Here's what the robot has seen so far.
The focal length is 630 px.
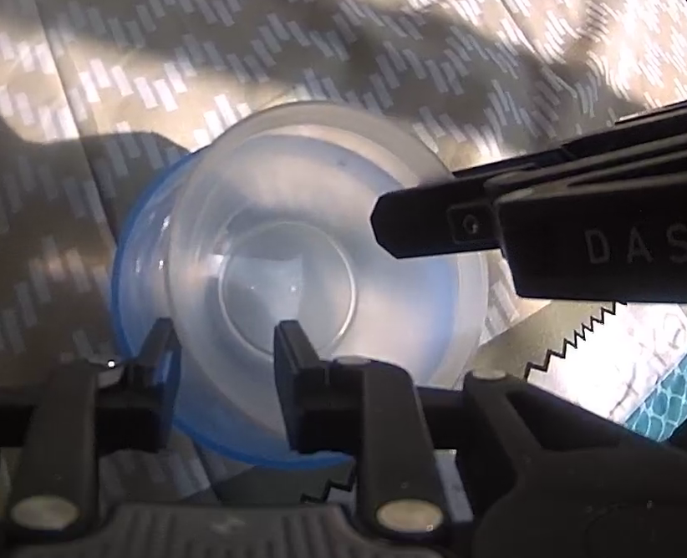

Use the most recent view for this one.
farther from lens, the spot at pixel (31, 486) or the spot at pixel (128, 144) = The spot at pixel (128, 144)
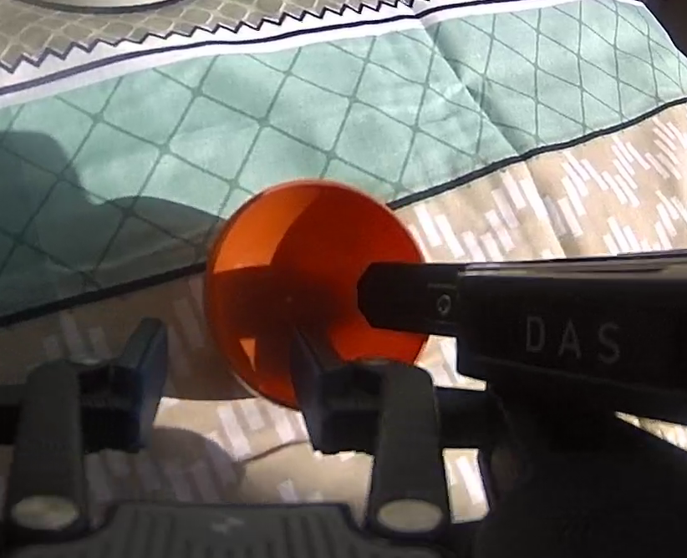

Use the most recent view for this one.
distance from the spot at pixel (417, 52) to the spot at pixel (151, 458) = 19.8 centimetres
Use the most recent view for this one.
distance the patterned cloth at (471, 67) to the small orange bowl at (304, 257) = 15.1 centimetres
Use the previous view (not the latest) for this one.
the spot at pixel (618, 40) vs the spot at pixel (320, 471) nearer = The spot at pixel (320, 471)
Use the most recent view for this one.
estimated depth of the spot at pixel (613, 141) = 28.0 centimetres
